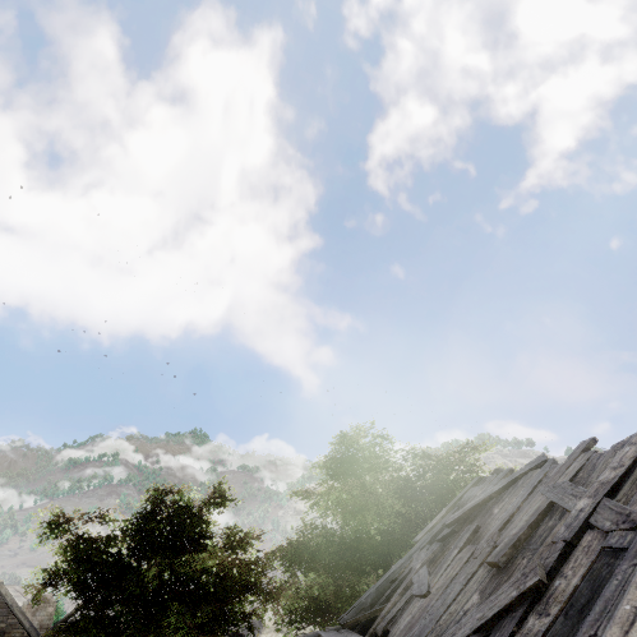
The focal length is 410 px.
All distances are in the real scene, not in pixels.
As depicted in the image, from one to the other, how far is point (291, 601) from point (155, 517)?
6.70 metres

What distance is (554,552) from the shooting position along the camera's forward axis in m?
4.81

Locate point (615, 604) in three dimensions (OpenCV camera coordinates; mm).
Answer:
(2609, 2557, 3590)

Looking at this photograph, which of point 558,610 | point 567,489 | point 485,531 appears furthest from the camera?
point 485,531

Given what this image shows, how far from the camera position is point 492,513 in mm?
7823

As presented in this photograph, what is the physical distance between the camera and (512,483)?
27.1 feet

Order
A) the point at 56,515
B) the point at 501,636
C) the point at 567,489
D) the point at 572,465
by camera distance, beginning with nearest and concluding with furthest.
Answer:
the point at 501,636
the point at 567,489
the point at 572,465
the point at 56,515

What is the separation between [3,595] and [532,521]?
30.4 m

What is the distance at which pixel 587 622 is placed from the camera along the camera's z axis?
3.65 m

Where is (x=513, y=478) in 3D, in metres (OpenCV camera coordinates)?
(3.89, 3.29, 8.26)

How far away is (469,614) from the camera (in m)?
5.07

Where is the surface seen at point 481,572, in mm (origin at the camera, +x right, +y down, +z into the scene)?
(2462, 3921, 6103)

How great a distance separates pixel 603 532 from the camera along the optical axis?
15.1ft

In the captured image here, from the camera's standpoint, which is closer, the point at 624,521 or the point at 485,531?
the point at 624,521

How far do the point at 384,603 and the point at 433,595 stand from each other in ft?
7.25

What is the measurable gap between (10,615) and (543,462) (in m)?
29.6

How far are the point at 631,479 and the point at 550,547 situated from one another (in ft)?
4.23

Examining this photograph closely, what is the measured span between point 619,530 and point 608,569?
1.69 ft

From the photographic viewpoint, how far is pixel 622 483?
17.1ft

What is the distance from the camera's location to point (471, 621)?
4.90 m

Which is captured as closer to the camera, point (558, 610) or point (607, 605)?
point (607, 605)

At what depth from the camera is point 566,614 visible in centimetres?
398

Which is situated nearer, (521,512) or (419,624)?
(419,624)
